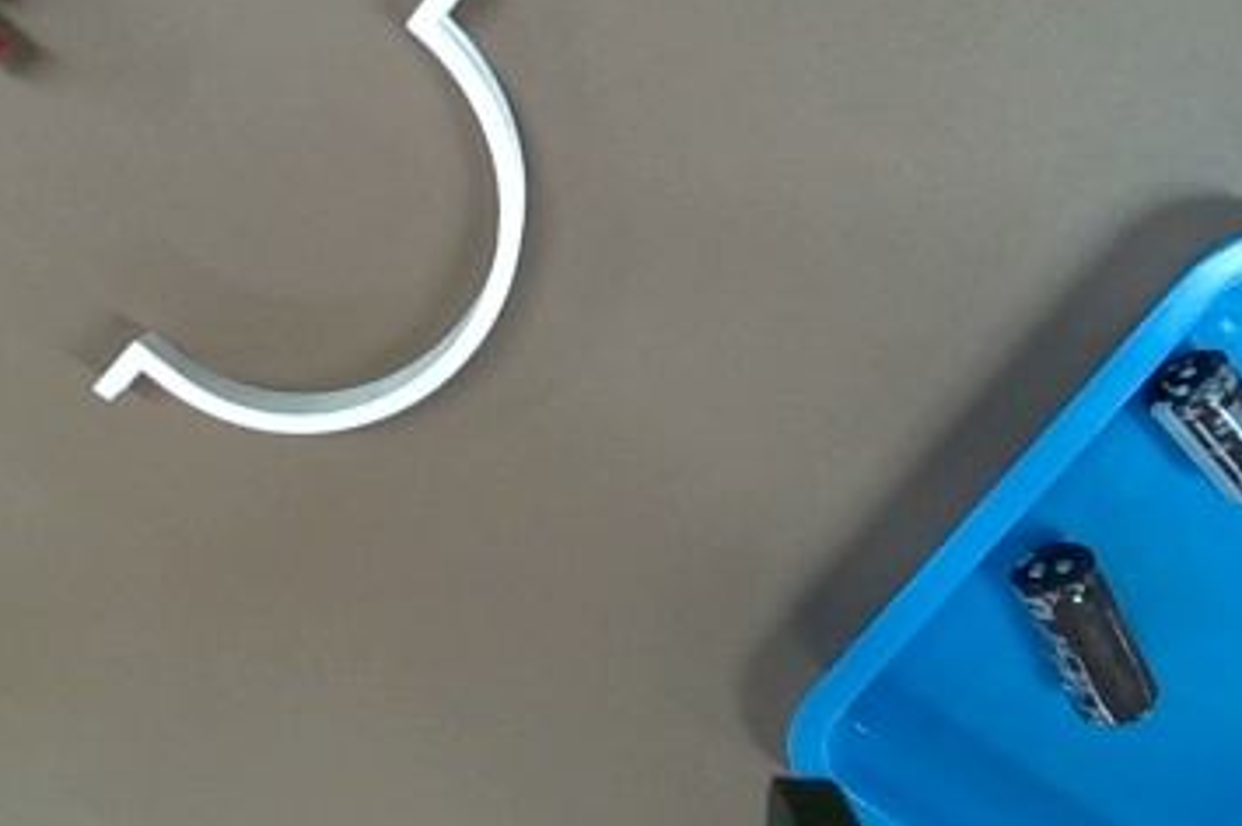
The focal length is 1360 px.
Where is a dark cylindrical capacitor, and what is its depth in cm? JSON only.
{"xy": [1065, 593], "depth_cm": 46.8}
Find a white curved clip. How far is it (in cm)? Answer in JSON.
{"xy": [250, 407], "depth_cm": 48.5}
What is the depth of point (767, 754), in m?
0.533
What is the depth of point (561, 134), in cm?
46.8
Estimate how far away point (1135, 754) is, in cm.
51.5
